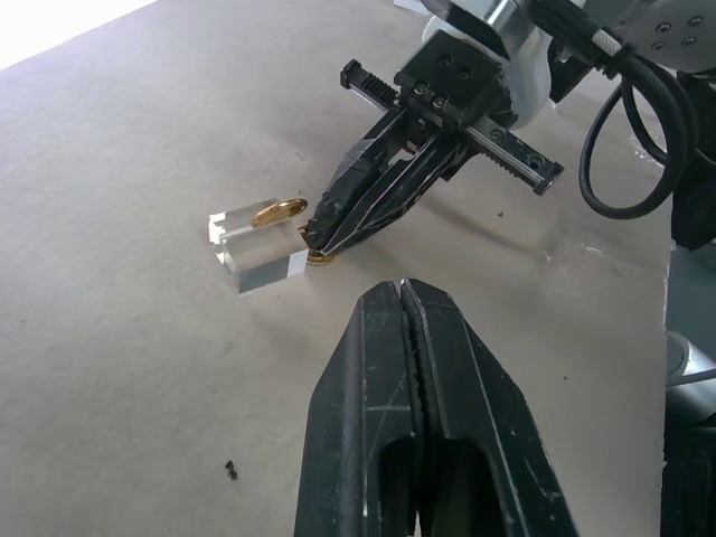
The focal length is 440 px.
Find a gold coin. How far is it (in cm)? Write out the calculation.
Location: (282, 212)
Edges: (252, 220), (307, 203)
Size in pixels = √((307 − 252)² + (220 − 203)²) = 58 px
Real size ≈ 2.4 cm
Depth = focal length × real size / size in pixels = 440 × 2.4 / 58 = 18.2 cm
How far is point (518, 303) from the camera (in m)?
0.20
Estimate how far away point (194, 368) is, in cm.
15.2
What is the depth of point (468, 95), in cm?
17.0
